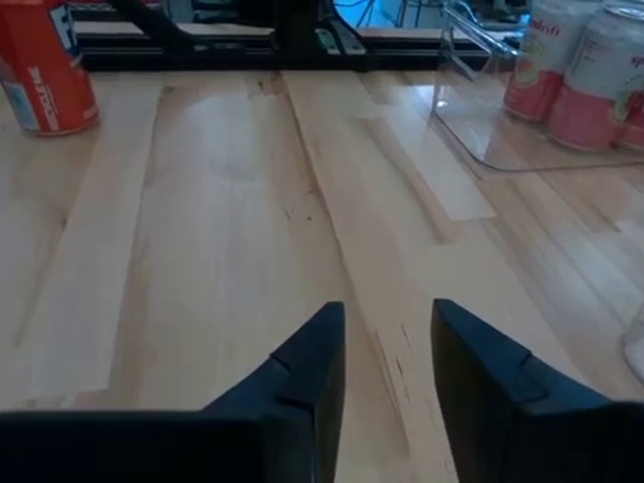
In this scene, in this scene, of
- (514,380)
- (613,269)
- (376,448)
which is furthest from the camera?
(613,269)

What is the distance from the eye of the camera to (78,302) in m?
0.260

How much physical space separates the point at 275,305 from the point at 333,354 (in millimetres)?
192

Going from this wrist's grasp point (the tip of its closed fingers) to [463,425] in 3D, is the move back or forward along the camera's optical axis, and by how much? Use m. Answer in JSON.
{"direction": "back", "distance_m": 0.031}

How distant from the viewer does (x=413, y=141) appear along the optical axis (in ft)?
1.419

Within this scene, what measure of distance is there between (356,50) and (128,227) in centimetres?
38.2

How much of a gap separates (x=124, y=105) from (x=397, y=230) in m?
0.314

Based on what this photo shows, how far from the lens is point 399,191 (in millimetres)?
366

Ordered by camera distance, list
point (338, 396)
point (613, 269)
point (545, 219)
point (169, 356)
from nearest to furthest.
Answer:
1. point (338, 396)
2. point (169, 356)
3. point (613, 269)
4. point (545, 219)

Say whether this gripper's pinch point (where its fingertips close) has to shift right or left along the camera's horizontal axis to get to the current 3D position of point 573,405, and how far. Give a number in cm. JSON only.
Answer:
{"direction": "right", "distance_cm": 1.9}

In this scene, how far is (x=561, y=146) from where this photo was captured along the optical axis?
435 millimetres

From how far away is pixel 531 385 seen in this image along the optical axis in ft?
0.205

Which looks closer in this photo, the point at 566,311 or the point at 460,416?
the point at 460,416

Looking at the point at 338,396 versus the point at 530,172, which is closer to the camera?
the point at 338,396

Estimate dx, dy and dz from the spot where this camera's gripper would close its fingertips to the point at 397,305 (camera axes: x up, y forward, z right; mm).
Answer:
(-21, 163, 33)

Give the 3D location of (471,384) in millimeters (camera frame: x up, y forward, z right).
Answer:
(-24, 73, 25)

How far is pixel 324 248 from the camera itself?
0.307 m

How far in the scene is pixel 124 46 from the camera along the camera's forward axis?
0.521m

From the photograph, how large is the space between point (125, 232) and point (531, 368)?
294mm

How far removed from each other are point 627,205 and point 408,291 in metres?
0.239

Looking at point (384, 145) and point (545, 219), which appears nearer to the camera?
point (545, 219)

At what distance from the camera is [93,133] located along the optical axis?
40.5cm

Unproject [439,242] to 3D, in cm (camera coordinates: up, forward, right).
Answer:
(-0.1, 31.9, 8.6)

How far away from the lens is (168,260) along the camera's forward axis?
0.289 m

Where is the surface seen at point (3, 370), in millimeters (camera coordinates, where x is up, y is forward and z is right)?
(-65, 224, -161)

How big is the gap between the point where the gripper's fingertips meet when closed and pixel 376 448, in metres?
0.124

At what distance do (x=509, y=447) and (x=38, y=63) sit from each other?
1.371 feet
